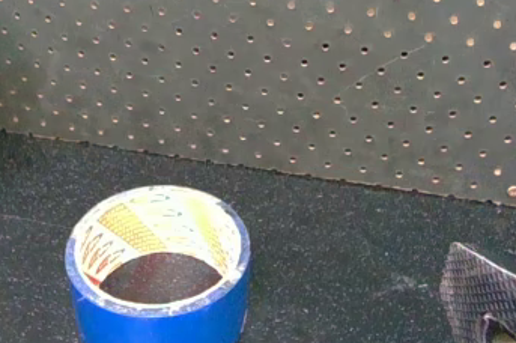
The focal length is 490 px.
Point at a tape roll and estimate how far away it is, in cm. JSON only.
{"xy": [161, 238], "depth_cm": 29.7}
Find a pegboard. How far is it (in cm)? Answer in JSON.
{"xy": [405, 21], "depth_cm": 31.4}
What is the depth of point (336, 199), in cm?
35.3
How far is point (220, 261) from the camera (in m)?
0.285
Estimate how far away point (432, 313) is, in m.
0.271
